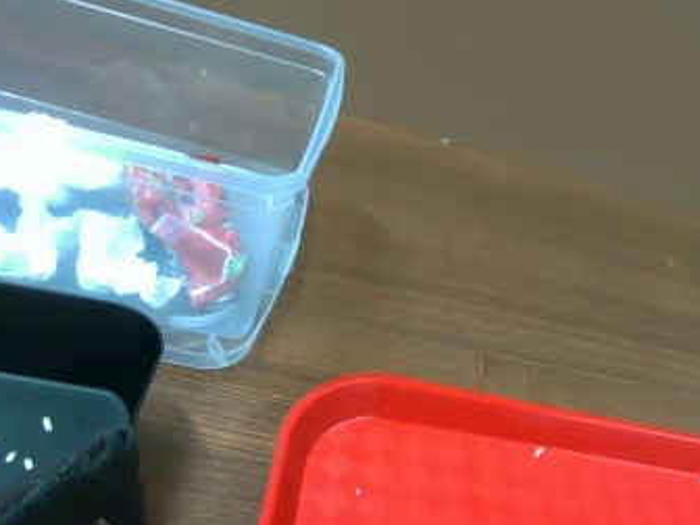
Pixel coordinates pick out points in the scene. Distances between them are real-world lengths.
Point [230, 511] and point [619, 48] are 18.4 inches apart.
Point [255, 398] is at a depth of 12.8 inches.
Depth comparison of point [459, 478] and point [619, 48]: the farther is point [619, 48].
